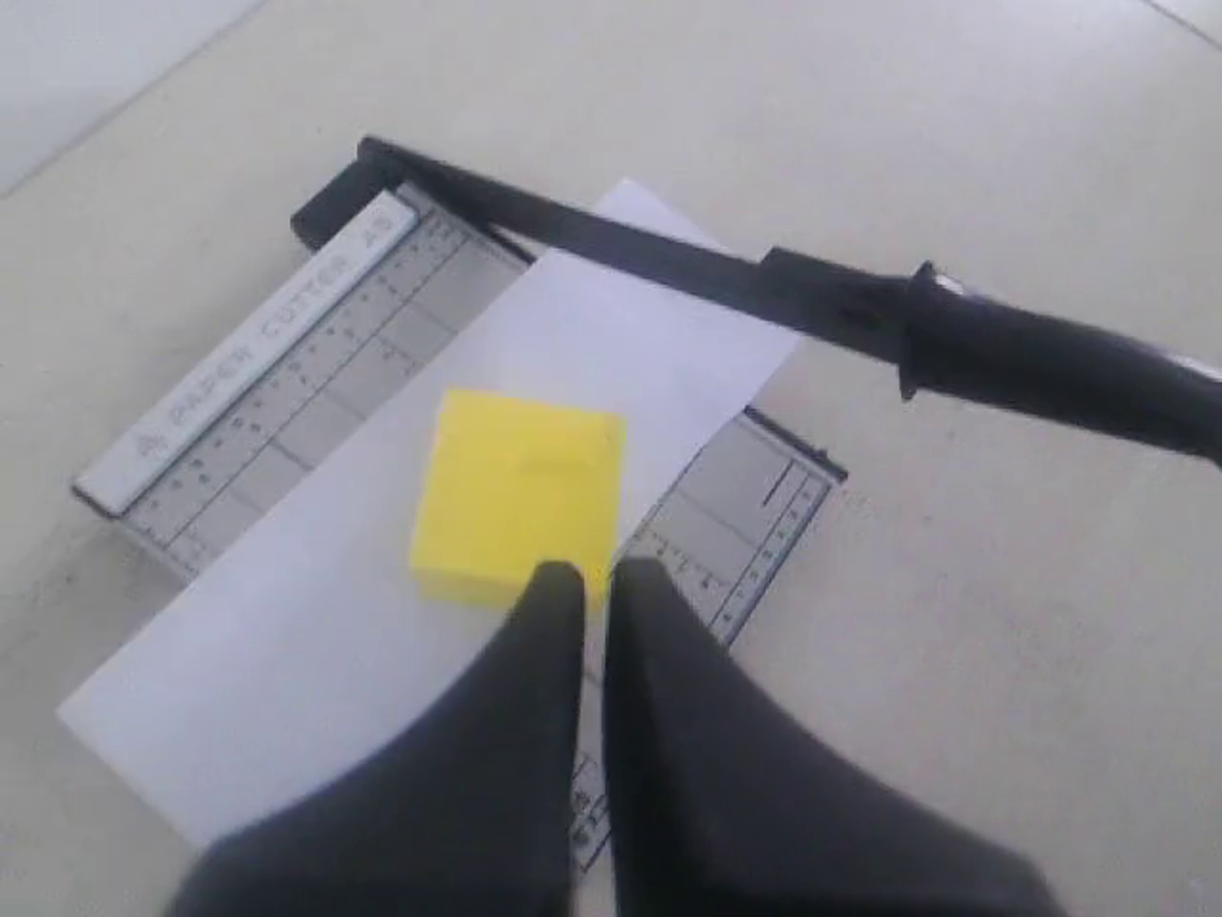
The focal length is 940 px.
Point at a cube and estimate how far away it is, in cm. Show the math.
Pixel: (518, 493)
Endpoints: (503, 608), (536, 402)
Size in pixels = √((536 − 503)² + (608 − 402)²) = 209 px
Real size ≈ 7.0 cm
Depth = focal length × real size / size in pixels = 940 × 7.0 / 209 = 31.5 cm
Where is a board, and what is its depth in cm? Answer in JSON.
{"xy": [270, 373], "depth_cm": 35.0}
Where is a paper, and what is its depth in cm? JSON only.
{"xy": [289, 669], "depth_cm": 31.3}
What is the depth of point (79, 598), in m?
0.36
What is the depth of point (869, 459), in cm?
40.8
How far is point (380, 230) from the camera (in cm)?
36.9
